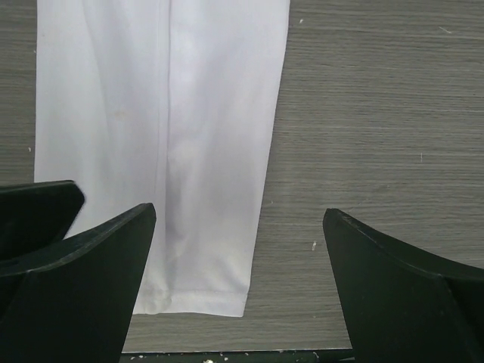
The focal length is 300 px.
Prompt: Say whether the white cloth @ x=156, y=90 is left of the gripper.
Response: Yes

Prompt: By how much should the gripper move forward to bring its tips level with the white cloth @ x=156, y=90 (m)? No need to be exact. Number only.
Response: 0.13

